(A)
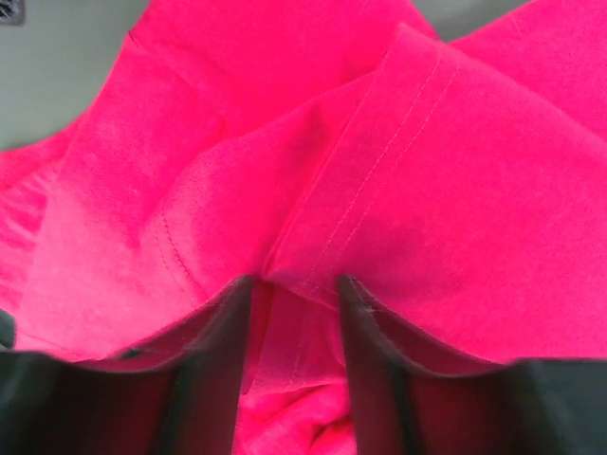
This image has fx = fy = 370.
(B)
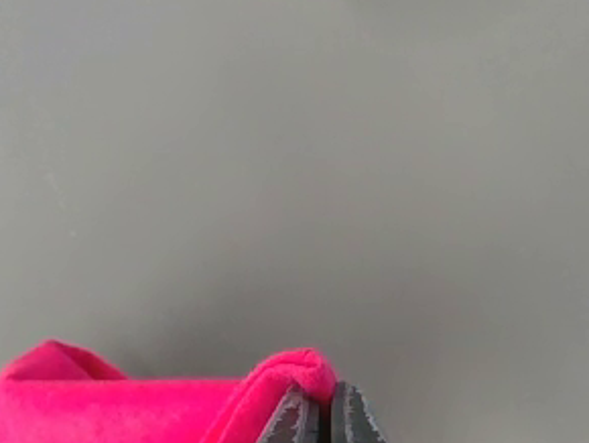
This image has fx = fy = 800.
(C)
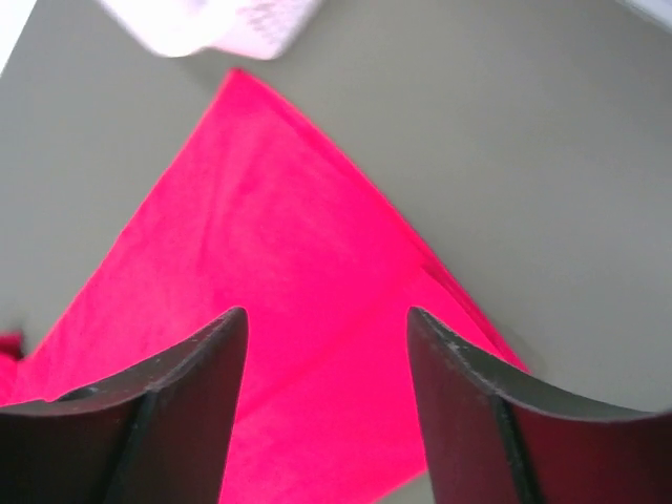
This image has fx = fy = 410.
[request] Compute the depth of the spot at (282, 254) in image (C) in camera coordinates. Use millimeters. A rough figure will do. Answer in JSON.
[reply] {"value_mm": 327}
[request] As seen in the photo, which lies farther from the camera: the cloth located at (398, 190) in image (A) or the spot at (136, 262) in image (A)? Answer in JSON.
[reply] {"value": "spot at (136, 262) in image (A)"}
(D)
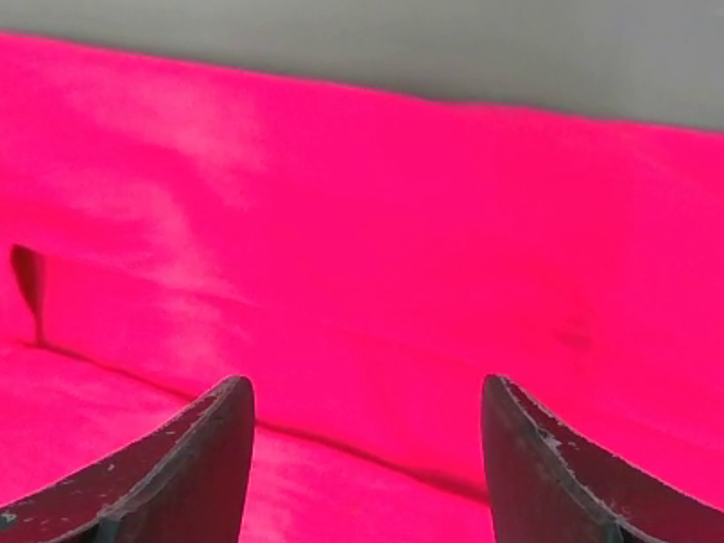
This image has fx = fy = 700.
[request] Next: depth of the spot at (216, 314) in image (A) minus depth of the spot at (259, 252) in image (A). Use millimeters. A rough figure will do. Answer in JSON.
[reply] {"value_mm": -43}
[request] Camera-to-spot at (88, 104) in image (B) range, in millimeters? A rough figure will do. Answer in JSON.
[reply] {"value_mm": 356}
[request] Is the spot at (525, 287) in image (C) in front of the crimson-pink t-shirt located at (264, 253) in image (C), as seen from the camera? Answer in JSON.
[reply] {"value": true}
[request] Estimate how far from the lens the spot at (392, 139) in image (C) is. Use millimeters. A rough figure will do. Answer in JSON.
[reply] {"value_mm": 293}
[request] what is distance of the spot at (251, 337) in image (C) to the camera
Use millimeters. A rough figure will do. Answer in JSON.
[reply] {"value_mm": 340}
